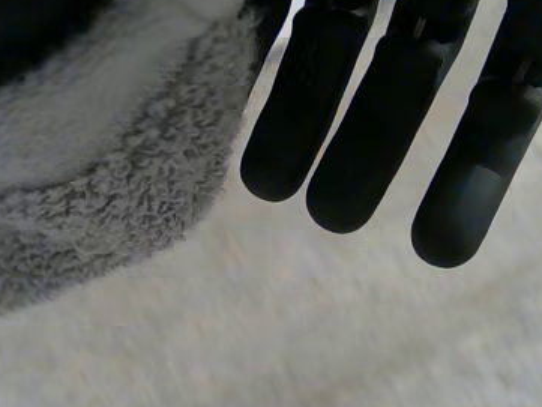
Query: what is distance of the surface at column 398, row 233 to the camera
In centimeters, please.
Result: The depth is 81.7 centimeters.
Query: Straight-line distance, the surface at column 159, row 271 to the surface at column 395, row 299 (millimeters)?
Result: I'd say 345 millimeters.
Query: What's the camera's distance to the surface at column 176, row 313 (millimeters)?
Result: It's about 828 millimeters away.
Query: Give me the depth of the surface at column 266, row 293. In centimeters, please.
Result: About 81.3 centimeters from the camera.
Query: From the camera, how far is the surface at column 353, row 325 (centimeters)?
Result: Roughly 75.8 centimeters.
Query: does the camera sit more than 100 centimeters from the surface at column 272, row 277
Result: no
